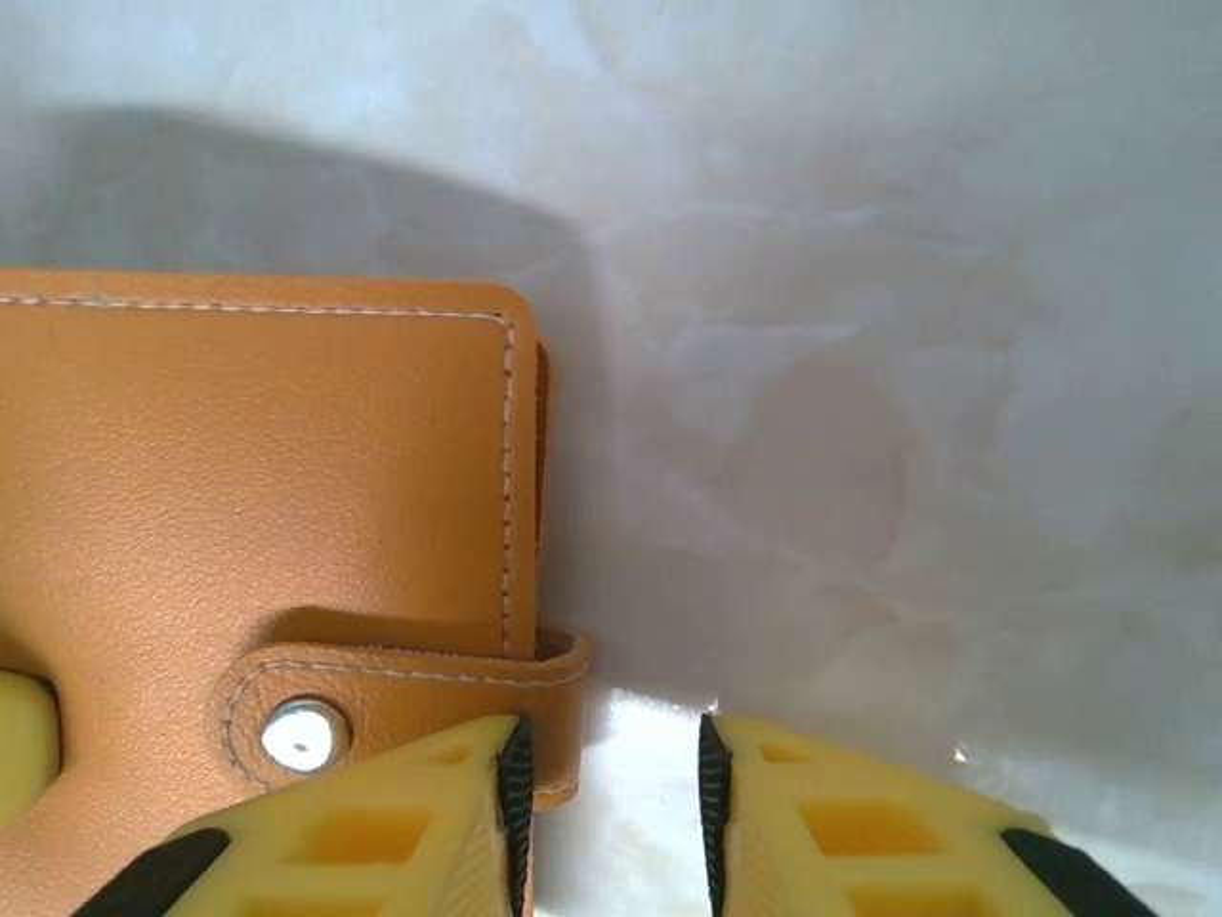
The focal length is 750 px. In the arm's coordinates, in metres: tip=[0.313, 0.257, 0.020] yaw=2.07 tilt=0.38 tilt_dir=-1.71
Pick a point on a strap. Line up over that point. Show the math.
Strap: at (396, 696)
Going straight down, the gripper lands at: (639, 705)
Gap right in the picture ≈ -0.026 m
Gap up in the picture ≈ 0.006 m
Picture right, in the arm's axes = (cos(yaw), sin(yaw)) = (cos(2.07), sin(2.07)) = (-0.479, 0.878)
Picture up, in the arm's axes = (-sin(yaw), cos(yaw)) = (-0.878, -0.479)
Move = gap right · picture right + gap up · picture up = -0.026 · (-0.479, 0.878) + 0.006 · (-0.878, -0.479) = (0.007, -0.026) m
Goal = tip + move = (0.313, 0.257) + (0.007, -0.026) = (0.320, 0.231) m
Length of the move = √(0.007² + (-0.026)²) = 0.027 m
Already lined up (within 0.02 m)? 0.027 ≥ 0.02, so no
